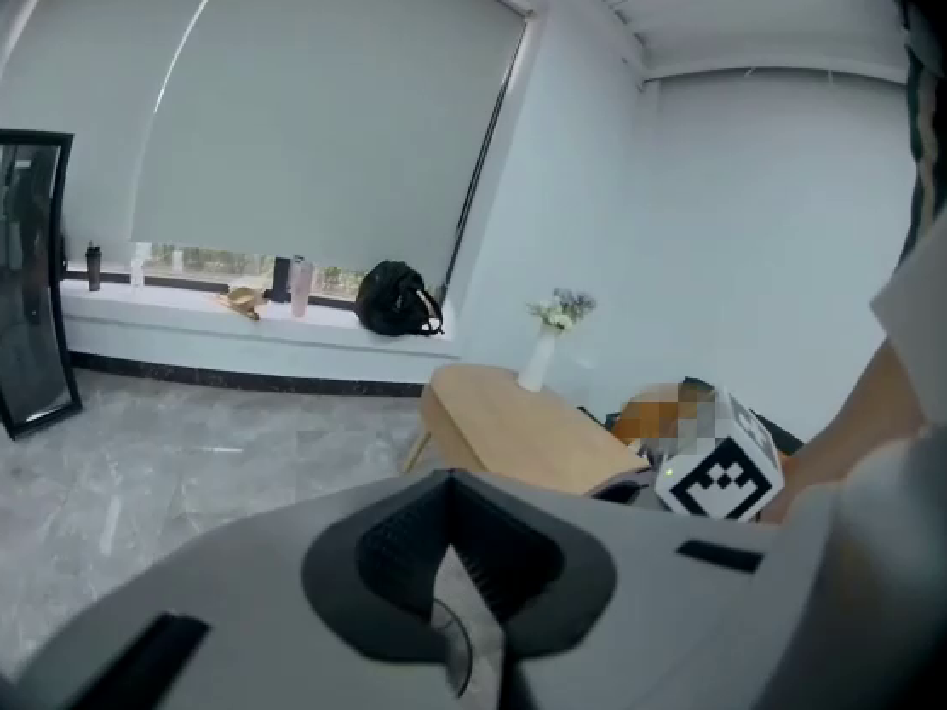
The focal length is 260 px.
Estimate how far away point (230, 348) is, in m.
0.951
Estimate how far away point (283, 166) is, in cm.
91.4
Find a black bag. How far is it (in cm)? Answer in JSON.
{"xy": [397, 300], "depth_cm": 108.9}
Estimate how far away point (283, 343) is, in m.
1.047
